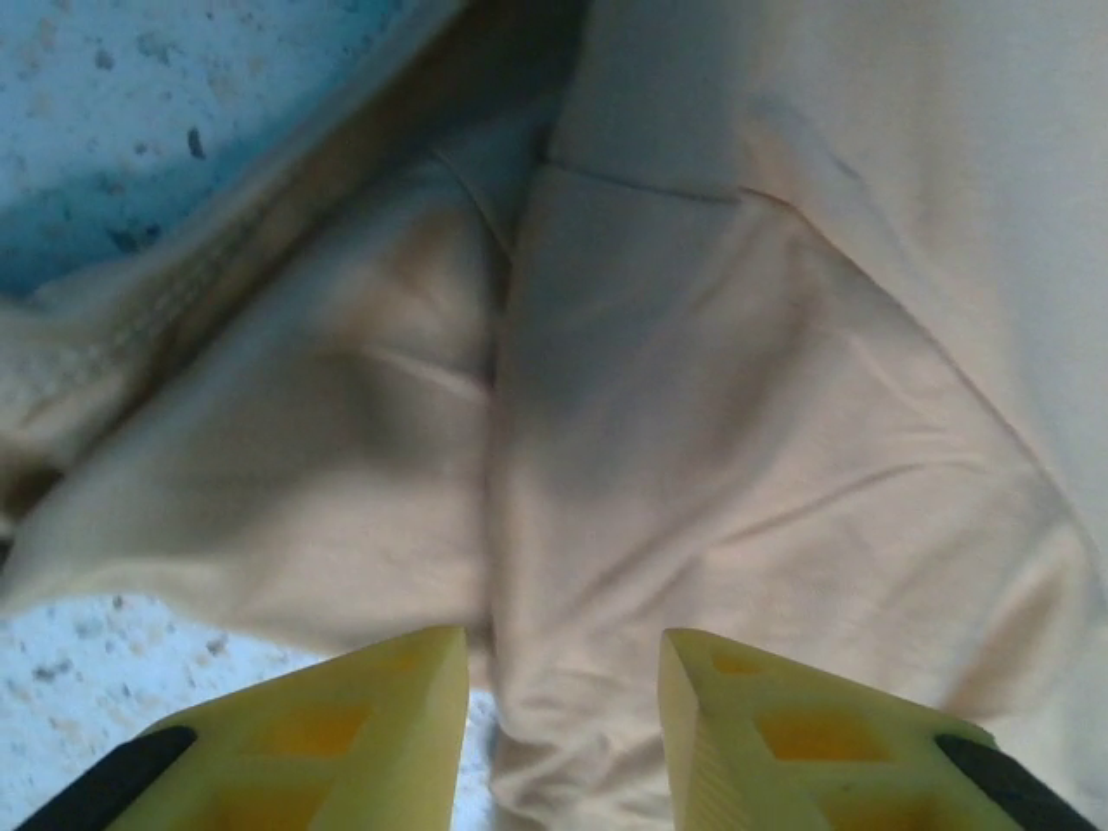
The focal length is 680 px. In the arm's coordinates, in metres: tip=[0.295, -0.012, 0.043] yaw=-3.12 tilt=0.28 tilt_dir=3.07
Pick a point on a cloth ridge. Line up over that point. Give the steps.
Cloth ridge: pixel (520, 520)
Where the gripper would land: (526, 556)
Gap right in the image: about 0.000 m
Gap up in the image: about 0.007 m
Image right, in the arm's axes = (cos(yaw), sin(yaw)) = (cos(-3.12), sin(-3.12)) = (-1.000, -0.022)
Image up, in the arm's axes = (-sin(yaw), cos(yaw)) = (0.022, -1.000)
Move = gap right * image right + gap up * image up = 0.000 * (-1.000, -0.022) + 0.007 * (0.022, -1.000) = (0.000, -0.007) m
Target = tip + move = (0.295, -0.012) + (0.000, -0.007) = (0.295, -0.019) m
Distance to move = sqrt(0.000^2 + (-0.007)^2) = 0.007 m
Lined up to begin with (within 0.02 m)? 0.007 < 0.02, so yes
